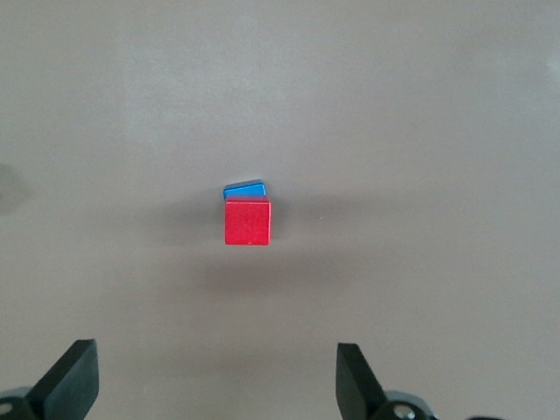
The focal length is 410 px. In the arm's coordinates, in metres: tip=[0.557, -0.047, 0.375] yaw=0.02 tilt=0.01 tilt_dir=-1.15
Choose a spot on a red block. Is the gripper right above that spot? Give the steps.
Red block: at (248, 212)
Going straight down, the gripper lands at: (233, 225)
Error right in the picture: about 0.016 m
Error up in the picture: about 0.014 m
Picture right, in the arm's axes = (cos(yaw), sin(yaw)) = (cos(0.02), sin(0.02)) = (1.000, 0.020)
Picture up, in the arm's axes = (-sin(yaw), cos(yaw)) = (-0.020, 1.000)
Move = error right * picture right + error up * picture up = 0.016 * (1.000, 0.020) + 0.014 * (-0.020, 1.000) = (0.016, 0.014) m
Target = tip + move = (0.557, -0.047) + (0.016, 0.014) = (0.573, -0.033) m
Distance to move = sqrt(0.016^2 + 0.014^2) = 0.021 m
Lined up (within 0.02 m)? 0.021 >= 0.02, so no
